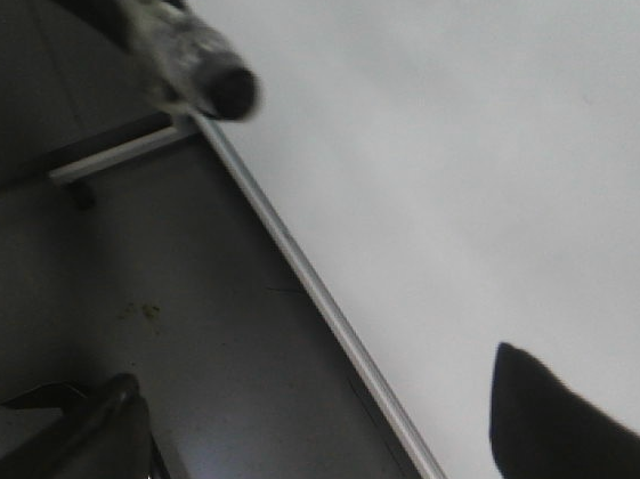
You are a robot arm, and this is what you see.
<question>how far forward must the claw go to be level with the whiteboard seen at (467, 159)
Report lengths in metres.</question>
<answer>About 0.246 m.</answer>
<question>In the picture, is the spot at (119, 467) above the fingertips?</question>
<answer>No.</answer>
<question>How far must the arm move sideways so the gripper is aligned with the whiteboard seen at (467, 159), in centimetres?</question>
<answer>Probably 9.0 cm right.</answer>
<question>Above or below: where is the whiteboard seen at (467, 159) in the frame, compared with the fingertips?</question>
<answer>The whiteboard seen at (467, 159) appears above the fingertips in the frame.</answer>
